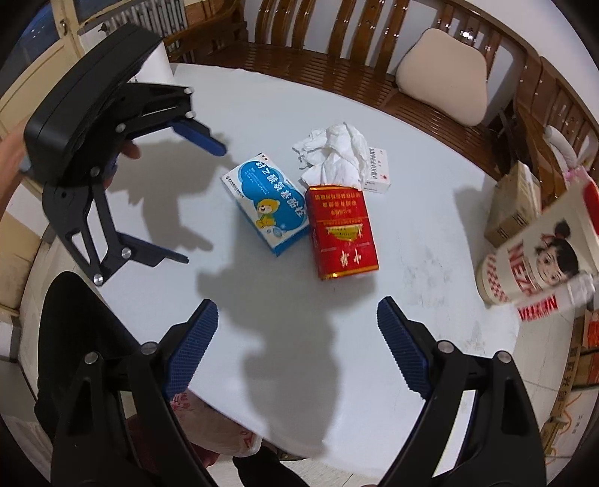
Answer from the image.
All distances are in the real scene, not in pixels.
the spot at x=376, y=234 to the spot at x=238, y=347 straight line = 186 mm
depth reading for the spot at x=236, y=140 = 299 mm
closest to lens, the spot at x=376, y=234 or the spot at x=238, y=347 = the spot at x=238, y=347
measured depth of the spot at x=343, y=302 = 216 mm
